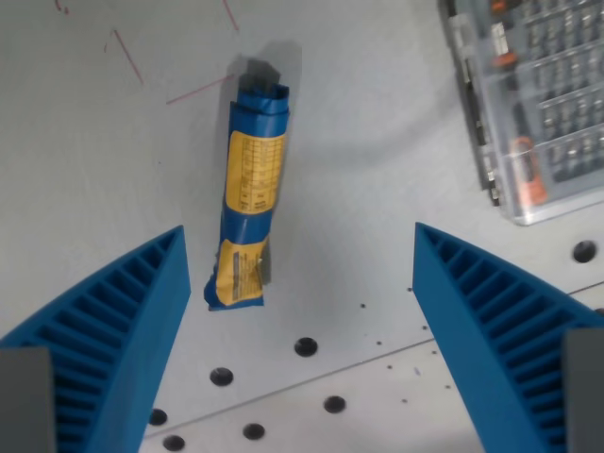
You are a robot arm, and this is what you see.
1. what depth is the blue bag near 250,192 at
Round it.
34 centimeters
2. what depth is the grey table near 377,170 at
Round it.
37 centimeters
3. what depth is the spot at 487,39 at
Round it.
33 centimeters
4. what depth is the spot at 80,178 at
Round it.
37 centimeters
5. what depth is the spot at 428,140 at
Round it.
37 centimeters
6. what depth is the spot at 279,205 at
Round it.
38 centimeters
